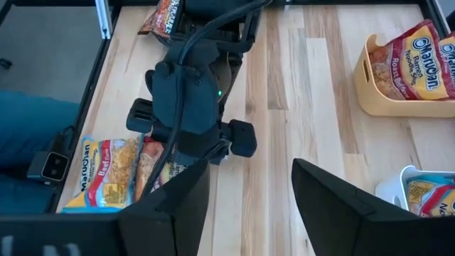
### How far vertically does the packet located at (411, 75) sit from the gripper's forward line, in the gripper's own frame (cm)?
up by 0.8

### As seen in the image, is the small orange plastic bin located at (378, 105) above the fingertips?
yes

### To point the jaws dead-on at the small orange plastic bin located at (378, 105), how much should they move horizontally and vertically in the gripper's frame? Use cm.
right by 24.2 / down by 4.3

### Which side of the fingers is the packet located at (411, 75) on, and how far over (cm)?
right by 28.9

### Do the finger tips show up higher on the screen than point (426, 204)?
yes

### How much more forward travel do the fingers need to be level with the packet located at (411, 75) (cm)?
29.0

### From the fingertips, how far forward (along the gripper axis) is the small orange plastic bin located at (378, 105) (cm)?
28.3

